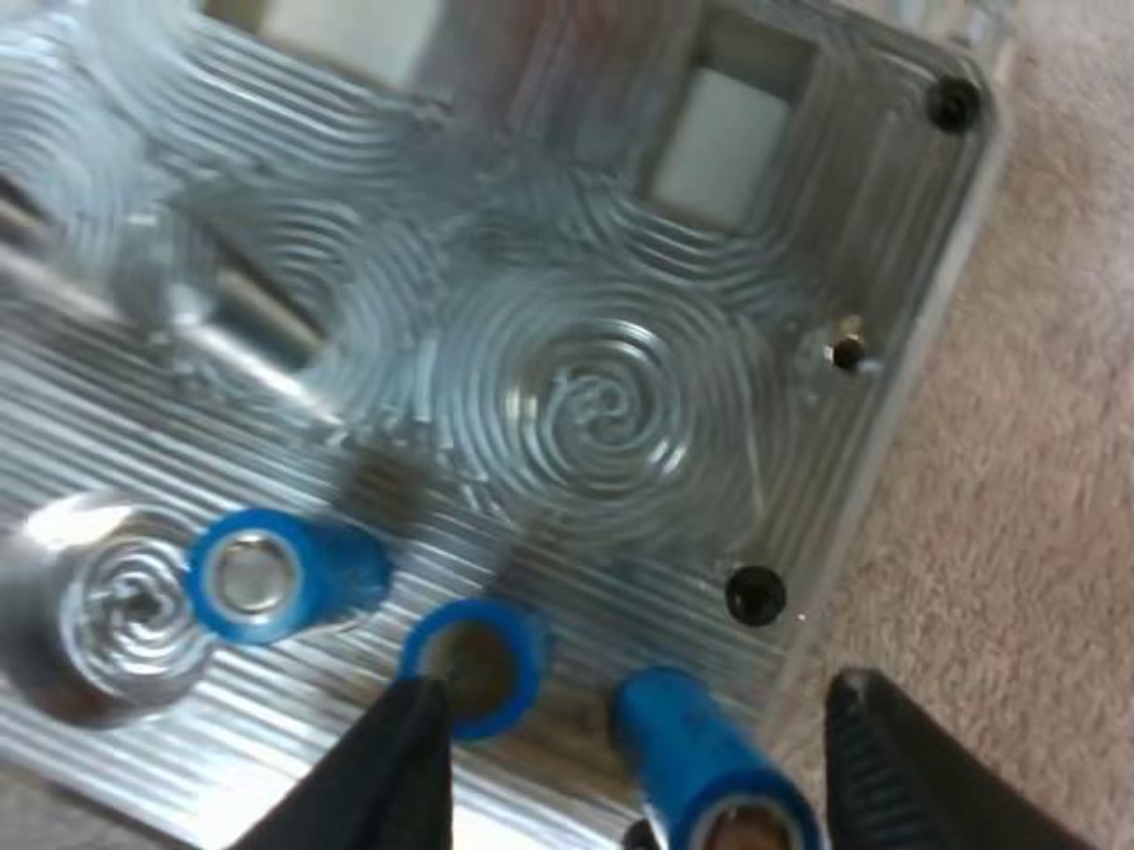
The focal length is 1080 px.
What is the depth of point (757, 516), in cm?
18.8
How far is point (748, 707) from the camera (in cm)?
18.5
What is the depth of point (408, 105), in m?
0.195
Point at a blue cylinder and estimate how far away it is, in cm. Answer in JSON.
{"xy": [273, 574], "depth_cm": 14.2}
